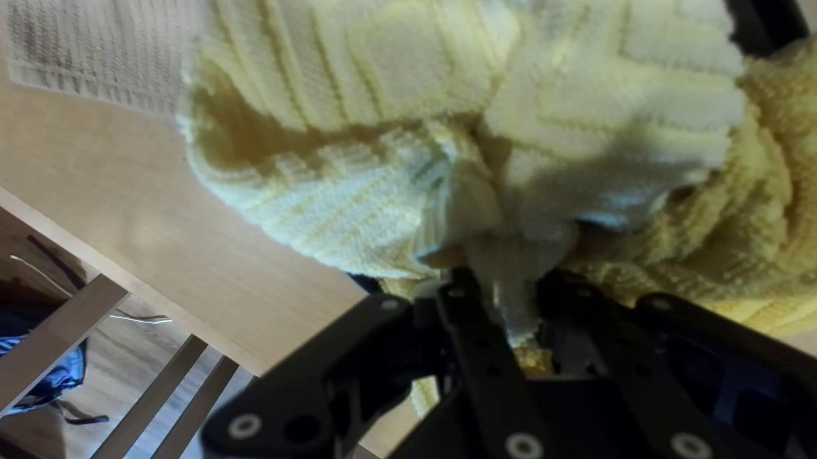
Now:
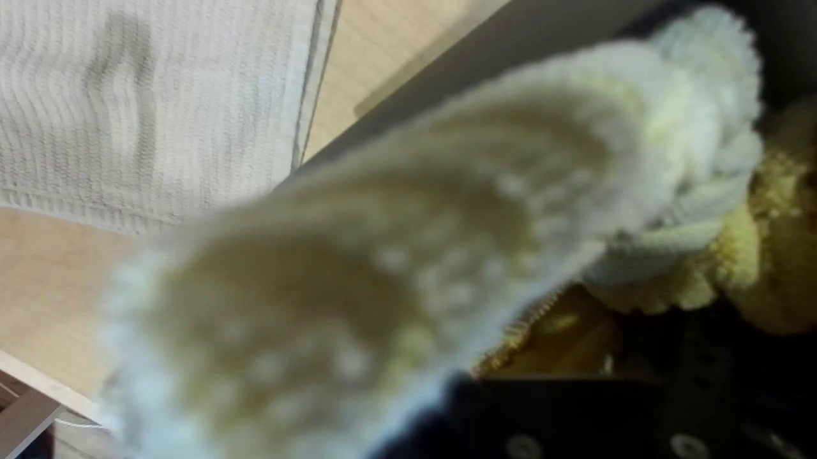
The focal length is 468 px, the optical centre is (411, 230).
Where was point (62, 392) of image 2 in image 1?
[141, 288]
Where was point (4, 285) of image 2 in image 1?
[93, 182]
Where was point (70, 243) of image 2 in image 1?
[161, 147]
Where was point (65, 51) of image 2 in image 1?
out of view
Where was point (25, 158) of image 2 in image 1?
[125, 54]
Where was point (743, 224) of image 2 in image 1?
out of view
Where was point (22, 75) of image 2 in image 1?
out of view
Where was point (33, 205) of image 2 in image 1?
[130, 104]
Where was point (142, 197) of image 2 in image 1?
hidden
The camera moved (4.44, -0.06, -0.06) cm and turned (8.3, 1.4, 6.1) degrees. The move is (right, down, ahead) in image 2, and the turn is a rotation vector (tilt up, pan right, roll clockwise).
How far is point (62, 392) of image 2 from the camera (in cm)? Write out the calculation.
Match in image 1: (141, 288)
Lens distortion: small
Corrected for the turn = (141, 288) rotated by (-8.3, -1.4, -6.1) degrees = (128, 391)
Shift in x = 128 - 62 = 66 px
Pixels from centre = 128 - 411 = -283 px
Depth = (focal length * move right - pixels from centre * move ahead) / shift = (468 * 4.44 - (-283) * (-0.06)) / 66 = (2077.92 - 16.98) / 66 = 2060.94 / 66 = 31.2 cm
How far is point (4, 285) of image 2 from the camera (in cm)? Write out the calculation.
Match in image 1: (93, 182)
Lens distortion: small
Corrected for the turn = (93, 182) rotated by (-8.3, -1.4, -6.1) degrees = (76, 285)
Shift in x = 76 - 4 = 72 px
Pixels from centre = 76 - 411 = -335 px
Depth = (focal length * move right - pixels from centre * move ahead) / shift = (468 * 4.44 - (-335) * (-0.06)) / 72 = (2077.92 - 20.1) / 72 = 2057.82 / 72 = 28.6 cm
